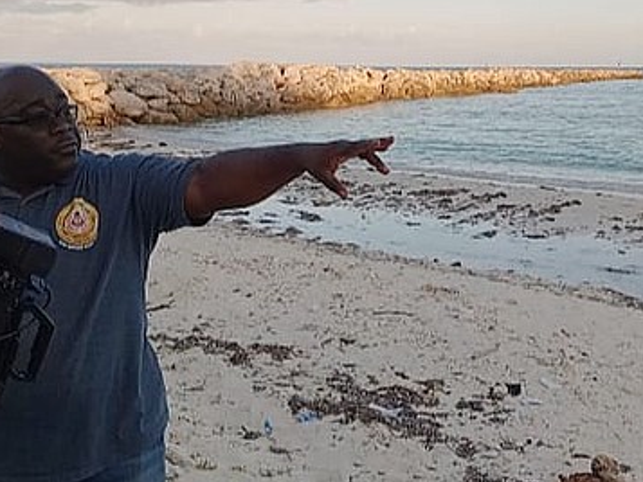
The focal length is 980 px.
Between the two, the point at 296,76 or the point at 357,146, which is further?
the point at 296,76

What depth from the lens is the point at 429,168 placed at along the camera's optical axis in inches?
854

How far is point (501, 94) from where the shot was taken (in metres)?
58.5

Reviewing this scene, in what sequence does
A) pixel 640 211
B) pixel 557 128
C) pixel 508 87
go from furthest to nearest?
pixel 508 87 → pixel 557 128 → pixel 640 211

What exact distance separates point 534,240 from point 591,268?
1796 mm

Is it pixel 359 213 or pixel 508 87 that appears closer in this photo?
pixel 359 213

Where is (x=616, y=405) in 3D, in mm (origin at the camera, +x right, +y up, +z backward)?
(1762, -984, -5821)

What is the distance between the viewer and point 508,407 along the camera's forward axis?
574 cm

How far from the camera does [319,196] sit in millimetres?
16310

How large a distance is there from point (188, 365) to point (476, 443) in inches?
80.4

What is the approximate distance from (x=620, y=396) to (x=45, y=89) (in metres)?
4.73

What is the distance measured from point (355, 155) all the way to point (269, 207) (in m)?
13.0

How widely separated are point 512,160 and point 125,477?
2210cm

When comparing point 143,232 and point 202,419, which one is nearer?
point 143,232

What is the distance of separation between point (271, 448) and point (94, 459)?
112 inches

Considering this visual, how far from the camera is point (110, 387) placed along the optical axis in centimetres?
223

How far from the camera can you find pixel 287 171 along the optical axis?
6.74ft

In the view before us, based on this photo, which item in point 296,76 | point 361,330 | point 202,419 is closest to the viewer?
point 202,419

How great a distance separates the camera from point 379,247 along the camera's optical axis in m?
12.2

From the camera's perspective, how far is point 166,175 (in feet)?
7.18

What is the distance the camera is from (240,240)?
11.7 m

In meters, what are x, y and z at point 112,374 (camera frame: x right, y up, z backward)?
(-0.46, -0.29, -2.23)

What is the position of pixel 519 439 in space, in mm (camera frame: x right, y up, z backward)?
(1057, -1060, -5245)
